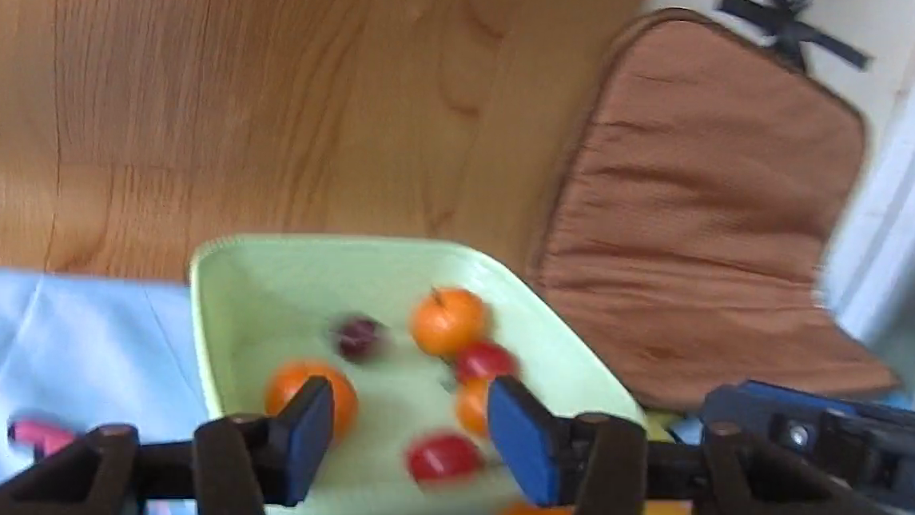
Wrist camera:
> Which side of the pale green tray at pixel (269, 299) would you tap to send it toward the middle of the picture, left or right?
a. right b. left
b. left
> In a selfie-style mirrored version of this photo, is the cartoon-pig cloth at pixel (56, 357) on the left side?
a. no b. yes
a. no
